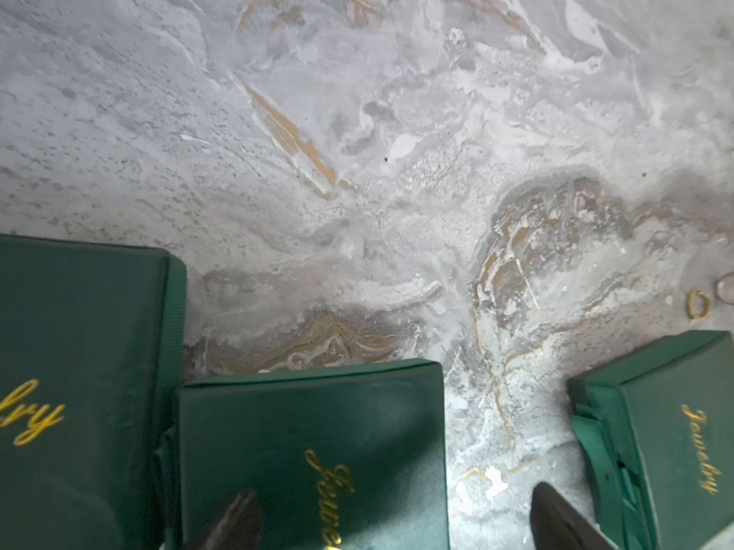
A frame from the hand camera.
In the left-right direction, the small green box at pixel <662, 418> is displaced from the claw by 12.1 cm to the right.
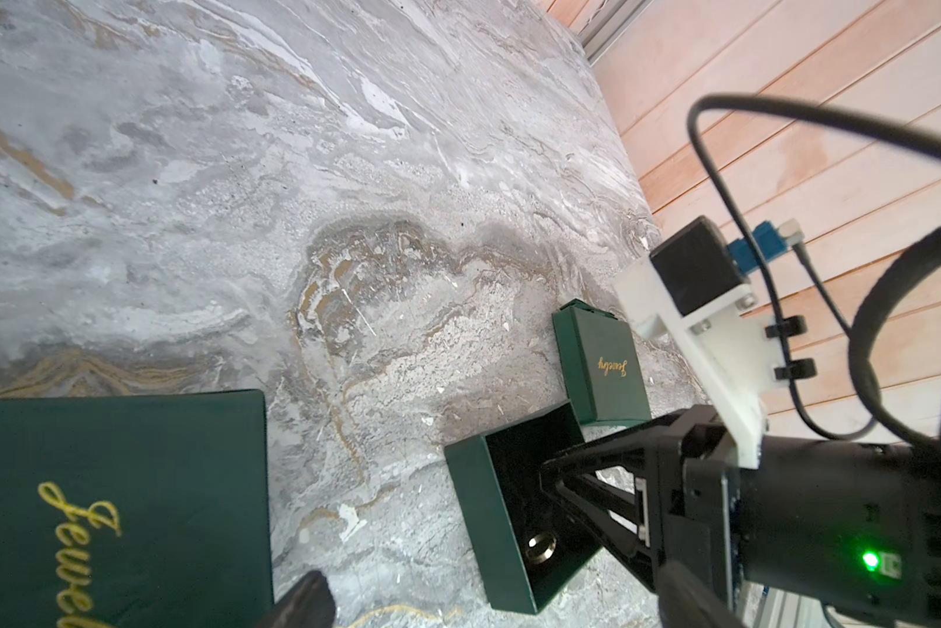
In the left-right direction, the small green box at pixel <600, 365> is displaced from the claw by 8.0 cm to the right.
